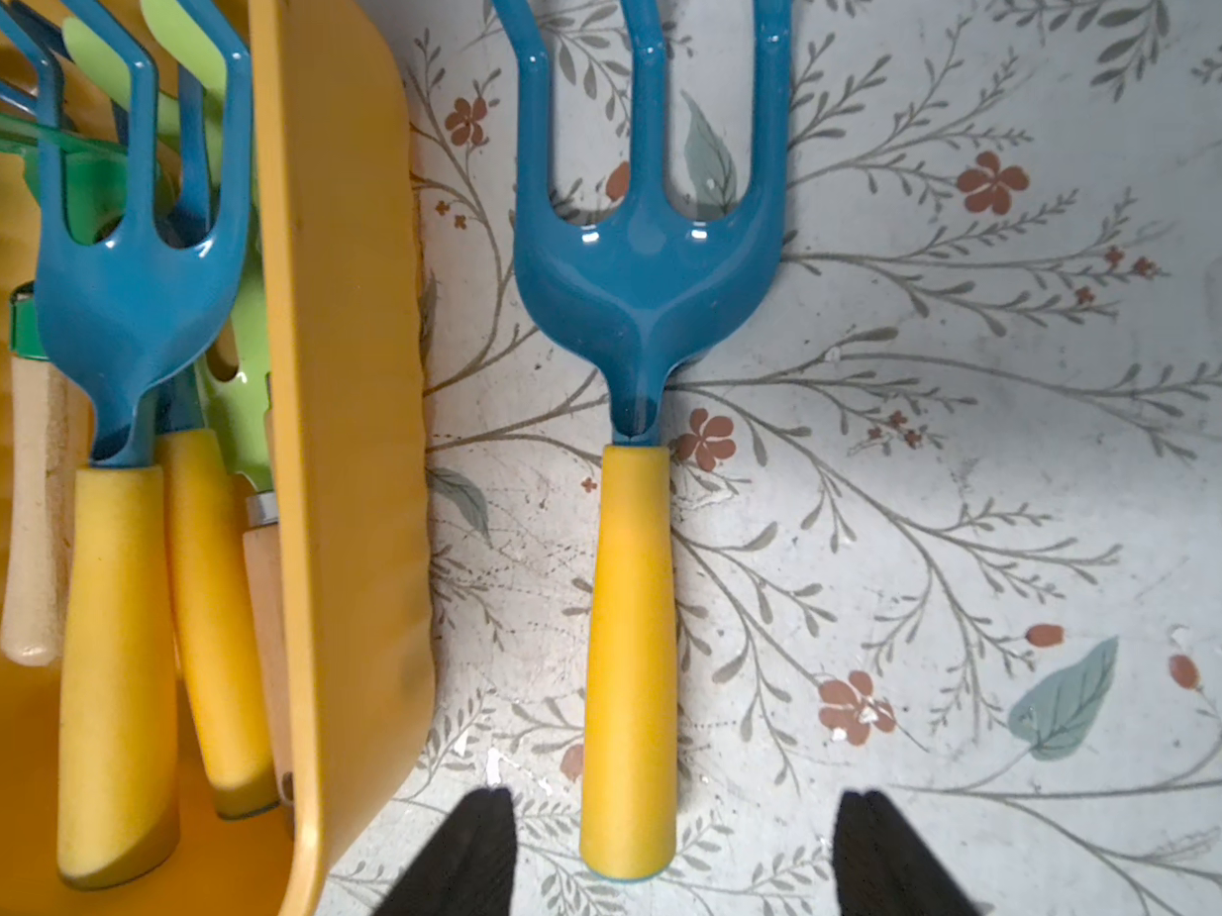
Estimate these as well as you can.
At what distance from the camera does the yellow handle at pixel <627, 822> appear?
~16.8 centimetres.
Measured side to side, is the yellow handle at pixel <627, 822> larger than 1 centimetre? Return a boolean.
True
